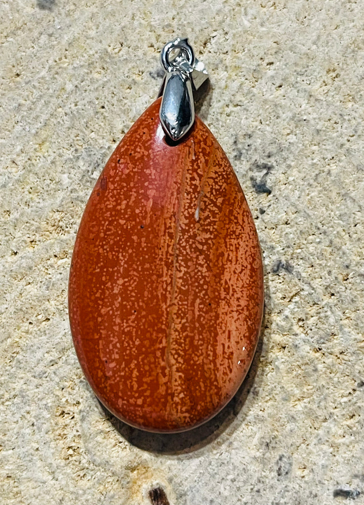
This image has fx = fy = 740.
How far is point <131, 255> from me, looking through this camera, in centimeters? 10.4 centimeters.
How far is the silver jump ring from me, looking through this camera, in centimeters? 11.2 centimeters.
How far is the silver clasp loop from me, looking through this camera, in centimeters? 10.5 centimeters.
How far is the pendant @ <166, 269> from me, looking through this camera, in centimeters? 10.3 centimeters.
How far is point <363, 157> from me, looking through this camera, in centimeters? 11.4 centimeters.
How far is point <183, 146> from me, looking through this camera, in centimeters? 10.5 centimeters.
depth from camera for point <167, 248>
Report lengths in centimeters. 10.3 centimeters.
